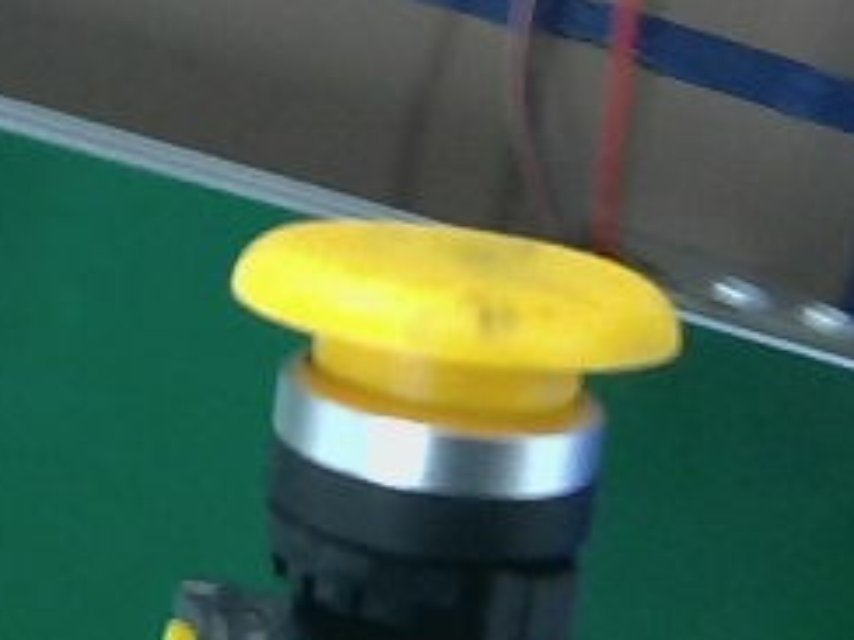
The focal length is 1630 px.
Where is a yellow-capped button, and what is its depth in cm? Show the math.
Pixel: (432, 320)
Endpoints: (240, 299), (675, 347)
Apparent size = sqrt((675 - 240)^2 + (347 - 299)^2) = 438 px
True size: about 4.1 cm
Distance from the camera = focal length * true size / apparent size = 1630 * 4.1 / 438 = 15.3 cm
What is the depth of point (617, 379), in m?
0.239
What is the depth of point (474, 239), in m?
0.168
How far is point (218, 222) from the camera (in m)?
0.234
